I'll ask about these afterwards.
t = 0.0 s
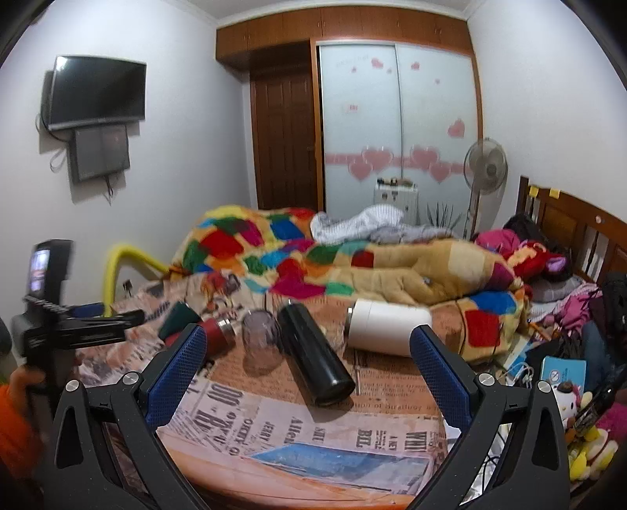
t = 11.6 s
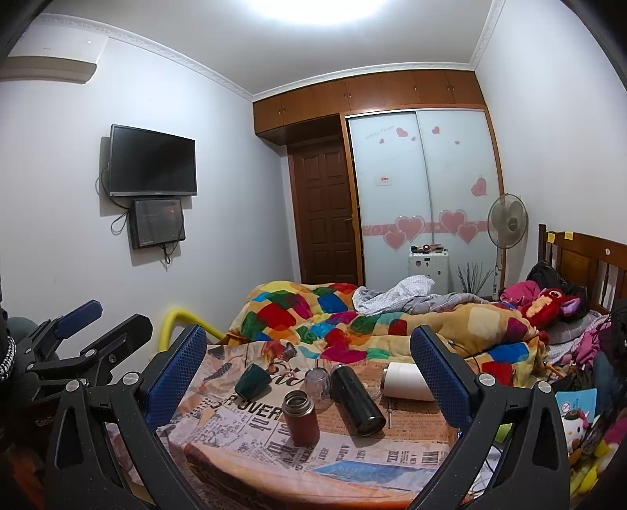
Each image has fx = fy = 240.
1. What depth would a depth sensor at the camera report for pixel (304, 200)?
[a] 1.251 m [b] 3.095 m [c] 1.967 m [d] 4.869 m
[b] 3.095 m
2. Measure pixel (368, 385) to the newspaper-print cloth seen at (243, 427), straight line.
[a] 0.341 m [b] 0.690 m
[a] 0.341 m
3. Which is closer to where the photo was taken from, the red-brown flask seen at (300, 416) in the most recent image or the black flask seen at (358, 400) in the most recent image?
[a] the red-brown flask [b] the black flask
[a] the red-brown flask
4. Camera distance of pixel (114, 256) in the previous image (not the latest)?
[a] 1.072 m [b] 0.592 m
[a] 1.072 m
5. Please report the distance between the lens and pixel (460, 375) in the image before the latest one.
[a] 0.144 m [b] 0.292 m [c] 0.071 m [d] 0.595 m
[c] 0.071 m
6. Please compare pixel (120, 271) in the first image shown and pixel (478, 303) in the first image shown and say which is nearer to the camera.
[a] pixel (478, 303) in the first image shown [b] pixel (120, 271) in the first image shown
[a] pixel (478, 303) in the first image shown
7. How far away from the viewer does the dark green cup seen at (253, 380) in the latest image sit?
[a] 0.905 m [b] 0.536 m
[b] 0.536 m
